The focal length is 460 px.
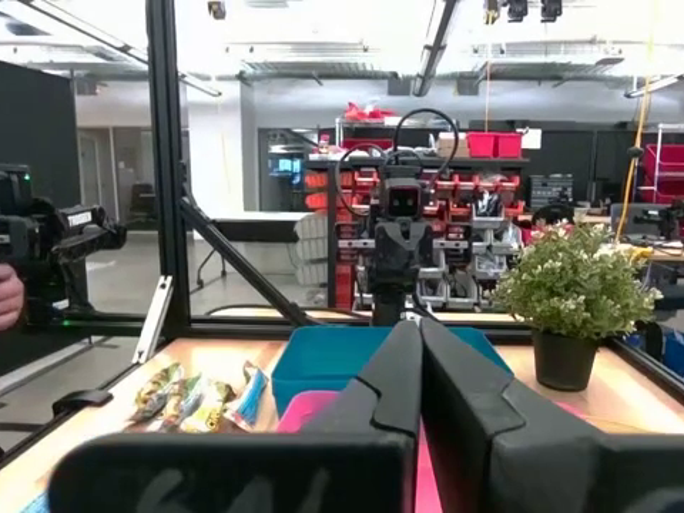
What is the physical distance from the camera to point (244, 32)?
450.0cm

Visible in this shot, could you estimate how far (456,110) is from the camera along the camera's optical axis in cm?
472.4

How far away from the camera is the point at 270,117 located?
501.9cm

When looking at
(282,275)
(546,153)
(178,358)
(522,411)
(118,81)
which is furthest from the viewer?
(118,81)

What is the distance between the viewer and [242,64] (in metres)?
4.815

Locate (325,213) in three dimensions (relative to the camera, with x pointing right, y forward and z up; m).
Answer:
(-0.094, 2.808, 0.262)

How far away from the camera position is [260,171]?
16.417 feet

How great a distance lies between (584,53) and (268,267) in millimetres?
3506

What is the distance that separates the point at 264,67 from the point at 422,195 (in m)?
4.684

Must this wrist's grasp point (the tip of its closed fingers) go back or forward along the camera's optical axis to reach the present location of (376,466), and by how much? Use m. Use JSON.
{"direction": "back", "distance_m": 0.074}

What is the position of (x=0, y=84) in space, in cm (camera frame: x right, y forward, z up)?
(-172.7, 244.6, 87.2)

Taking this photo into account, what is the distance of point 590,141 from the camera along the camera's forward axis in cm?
391.7

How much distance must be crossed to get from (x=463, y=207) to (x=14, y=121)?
7.715 ft

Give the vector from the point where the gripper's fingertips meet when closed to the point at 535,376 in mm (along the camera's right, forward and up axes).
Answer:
(253, 521, -149)

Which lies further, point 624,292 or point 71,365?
point 71,365

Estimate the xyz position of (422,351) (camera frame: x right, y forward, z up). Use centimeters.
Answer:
(1.5, 8.6, -1.8)

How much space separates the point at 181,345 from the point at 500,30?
173.62 inches

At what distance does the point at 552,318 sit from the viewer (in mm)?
527

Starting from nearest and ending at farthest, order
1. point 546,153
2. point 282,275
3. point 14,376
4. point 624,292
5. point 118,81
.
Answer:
point 624,292, point 14,376, point 282,275, point 546,153, point 118,81

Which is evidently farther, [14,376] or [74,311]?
[14,376]

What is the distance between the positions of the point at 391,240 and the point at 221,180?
468.4 centimetres

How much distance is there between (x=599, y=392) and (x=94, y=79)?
5.542 metres

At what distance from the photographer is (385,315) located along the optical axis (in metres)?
0.757

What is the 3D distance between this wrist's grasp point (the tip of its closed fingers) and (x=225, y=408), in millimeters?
454

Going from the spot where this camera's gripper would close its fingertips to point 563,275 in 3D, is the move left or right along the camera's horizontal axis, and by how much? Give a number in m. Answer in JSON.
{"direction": "right", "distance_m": 0.239}

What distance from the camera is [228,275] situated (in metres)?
3.875

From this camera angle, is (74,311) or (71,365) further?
(71,365)
